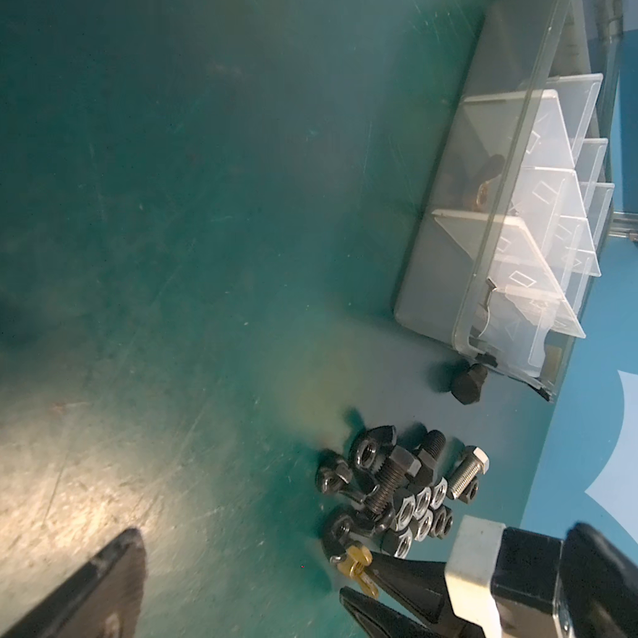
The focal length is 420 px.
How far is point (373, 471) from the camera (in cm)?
26.0
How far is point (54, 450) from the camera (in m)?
0.117
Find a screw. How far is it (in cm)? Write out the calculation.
Position in the image: (472, 463)
Endpoints: (453, 498), (481, 450)
Apparent size = √((481 - 453)² + (498 - 450)²) = 56 px
Real size ≈ 4.8 cm
Distance from the camera = focal length × real size / apparent size = 420 × 4.8 / 56 = 36.0 cm
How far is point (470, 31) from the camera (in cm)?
23.7
